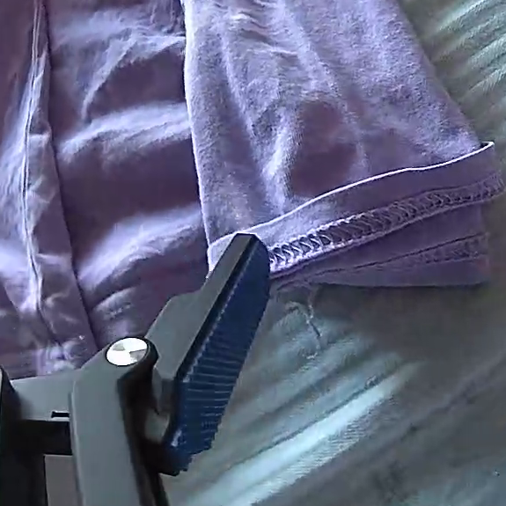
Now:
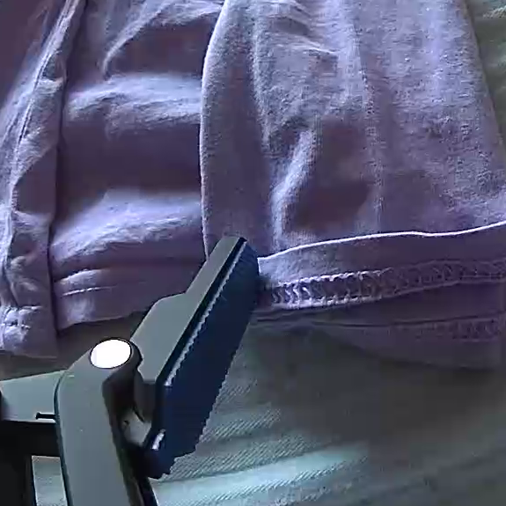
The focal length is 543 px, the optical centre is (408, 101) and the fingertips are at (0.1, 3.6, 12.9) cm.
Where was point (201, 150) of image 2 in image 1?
[196, 155]
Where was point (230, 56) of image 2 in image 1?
[204, 69]
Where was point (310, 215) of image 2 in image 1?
[309, 177]
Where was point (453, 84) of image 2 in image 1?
[398, 58]
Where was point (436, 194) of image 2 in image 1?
[408, 145]
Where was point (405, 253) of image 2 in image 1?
[394, 191]
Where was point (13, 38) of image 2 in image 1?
out of view
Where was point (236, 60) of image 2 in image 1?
[210, 71]
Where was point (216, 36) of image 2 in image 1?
[189, 55]
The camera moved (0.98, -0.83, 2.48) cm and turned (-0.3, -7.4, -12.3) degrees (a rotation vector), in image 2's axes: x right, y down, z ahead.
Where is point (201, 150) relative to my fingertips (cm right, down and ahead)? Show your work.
Match in image 1: (196, 155)
Lens distortion: large, but it mostly cancels out here
Corrected for the turn = (196, 155) rotated by (0.3, 7.4, 12.3) degrees = (267, 113)
Parallax in x = 267 - 201 = 66 px
Pixels from centre = 267 - 408 = -141 px
Depth = (focal length · move right - pixels from centre · move ahead) / parallax = (543 · 0.98 - (-141) · 2.48) / 66 = (532.14 - (-349.68)) / 66 = 881.82 / 66 = 13.4 cm
Right of the camera ≈ -5.4 cm
Down from the camera ≈ 1.3 cm
Offset = (right, down, depth) - fingertips = (-5.4, 1.3, 13.4) - (0.1, 3.6, 12.9) = (-5.5, -2.3, 0.5) cm
Between the fingers? no
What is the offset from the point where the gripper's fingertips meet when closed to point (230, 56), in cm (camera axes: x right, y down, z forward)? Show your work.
Match in image 1: (204, 69)
Lens distortion: large, but it mostly cancels out here
Corrected for the turn = (204, 69) rotated by (0.3, 7.4, 12.3) degrees = (291, 34)
Parallax in x = 291 - 230 = 61 px
Pixels from centre = 291 - 408 = -117 px
Depth = (focal length · move right - pixels from centre · move ahead) / parallax = (543 · 0.98 - (-117) · 2.48) / 61 = (532.14 - (-290.16)) / 61 = 822.3 / 61 = 13.5 cm
Right of the camera ≈ -4.6 cm
Down from the camera ≈ -1.2 cm
Offset = (right, down, depth) - fingertips = (-4.6, -1.2, 13.5) - (0.1, 3.6, 12.9) = (-4.7, -4.8, 0.6) cm
Between the fingers? no
